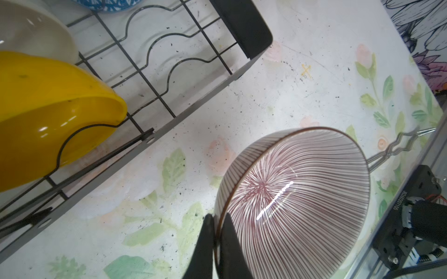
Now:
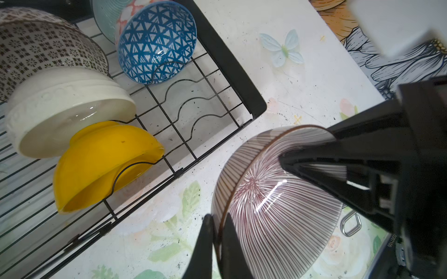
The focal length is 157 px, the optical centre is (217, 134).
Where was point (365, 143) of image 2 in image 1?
moved
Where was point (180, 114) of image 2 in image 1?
[150, 57]
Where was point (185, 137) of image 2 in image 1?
[160, 90]
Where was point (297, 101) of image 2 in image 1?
[305, 45]
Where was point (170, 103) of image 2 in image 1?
[135, 43]
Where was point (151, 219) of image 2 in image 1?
[123, 197]
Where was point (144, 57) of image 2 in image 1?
out of view
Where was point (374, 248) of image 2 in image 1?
[379, 212]
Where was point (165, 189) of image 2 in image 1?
[138, 160]
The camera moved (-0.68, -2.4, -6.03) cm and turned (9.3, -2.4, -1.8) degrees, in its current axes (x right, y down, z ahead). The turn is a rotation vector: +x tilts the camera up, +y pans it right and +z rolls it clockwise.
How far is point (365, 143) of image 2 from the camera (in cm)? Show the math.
Same point in image 1: it moved, so can't triangulate
Estimated depth ≈ 9.0 cm
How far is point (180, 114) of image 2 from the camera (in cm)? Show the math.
Same point in image 1: (150, 57)
Lens distortion: small, but non-square pixels can throw off triangulation
Estimated depth ≈ 27.6 cm
